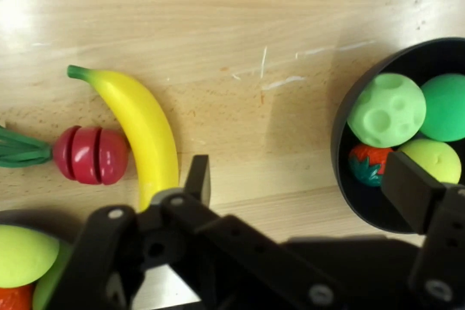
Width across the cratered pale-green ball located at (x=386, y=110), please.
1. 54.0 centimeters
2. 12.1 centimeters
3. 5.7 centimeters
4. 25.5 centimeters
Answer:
3. 5.7 centimeters
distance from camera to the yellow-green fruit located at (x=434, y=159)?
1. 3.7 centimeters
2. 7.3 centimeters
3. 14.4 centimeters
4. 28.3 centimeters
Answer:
4. 28.3 centimeters
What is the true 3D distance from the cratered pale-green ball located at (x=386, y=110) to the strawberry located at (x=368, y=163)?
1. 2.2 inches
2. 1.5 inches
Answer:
1. 2.2 inches
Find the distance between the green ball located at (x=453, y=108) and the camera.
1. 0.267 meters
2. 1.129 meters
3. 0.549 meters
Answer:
1. 0.267 meters
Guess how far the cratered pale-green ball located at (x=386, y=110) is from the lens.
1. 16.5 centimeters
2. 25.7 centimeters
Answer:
2. 25.7 centimeters
